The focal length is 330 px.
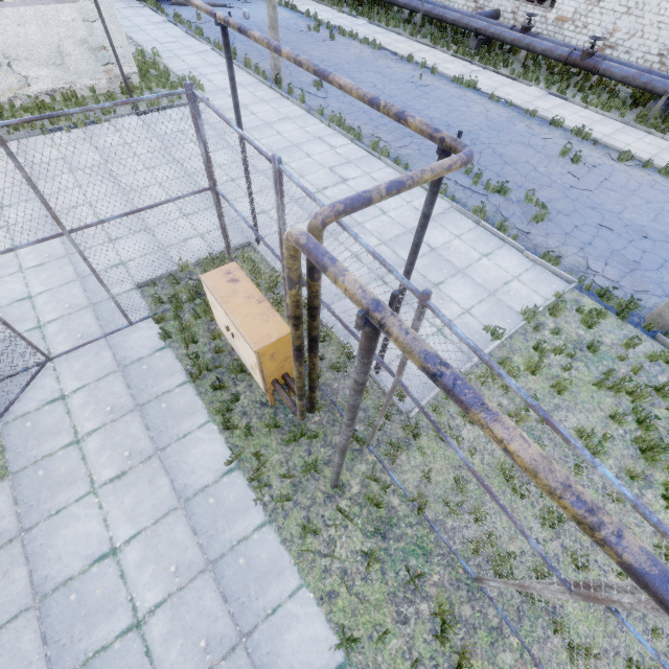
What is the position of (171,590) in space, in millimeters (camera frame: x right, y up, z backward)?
(-2259, -3552, -4648)

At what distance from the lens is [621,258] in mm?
9438

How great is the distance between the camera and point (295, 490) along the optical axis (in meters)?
5.48

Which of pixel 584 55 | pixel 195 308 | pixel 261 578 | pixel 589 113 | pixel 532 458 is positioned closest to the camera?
pixel 532 458

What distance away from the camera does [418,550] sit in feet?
16.7

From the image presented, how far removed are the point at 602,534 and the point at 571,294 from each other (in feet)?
29.6

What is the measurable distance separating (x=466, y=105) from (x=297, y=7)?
1713 centimetres

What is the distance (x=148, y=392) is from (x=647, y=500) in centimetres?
905

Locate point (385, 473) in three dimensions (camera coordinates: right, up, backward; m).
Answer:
(0.87, -2.37, -5.73)

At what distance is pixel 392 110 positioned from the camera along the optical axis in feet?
11.6

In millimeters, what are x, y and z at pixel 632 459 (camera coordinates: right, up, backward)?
(5451, -2281, -6109)

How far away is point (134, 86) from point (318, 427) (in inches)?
642

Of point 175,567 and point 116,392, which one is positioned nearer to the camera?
point 175,567

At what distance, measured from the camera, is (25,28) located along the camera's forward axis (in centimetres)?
1172

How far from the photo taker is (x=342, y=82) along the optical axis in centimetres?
390

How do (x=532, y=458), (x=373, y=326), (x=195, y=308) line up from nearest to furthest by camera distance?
(x=532, y=458) < (x=373, y=326) < (x=195, y=308)

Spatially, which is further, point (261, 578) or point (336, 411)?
point (336, 411)

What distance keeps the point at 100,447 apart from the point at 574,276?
1144cm

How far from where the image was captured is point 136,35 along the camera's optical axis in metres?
18.8

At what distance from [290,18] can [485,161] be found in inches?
794

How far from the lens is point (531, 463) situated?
1420mm

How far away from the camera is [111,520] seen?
5098 millimetres
